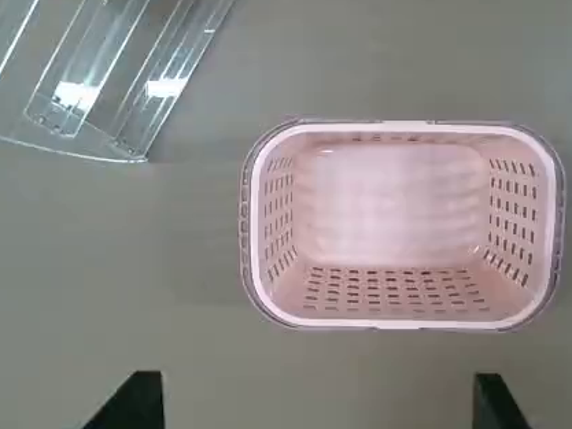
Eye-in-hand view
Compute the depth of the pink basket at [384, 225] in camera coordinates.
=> The distance from the camera to the pink basket at [384, 225] is 667 millimeters.
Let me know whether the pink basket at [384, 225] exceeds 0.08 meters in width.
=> yes
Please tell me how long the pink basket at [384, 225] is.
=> From one end to the other, the pink basket at [384, 225] is roughly 300 millimeters.
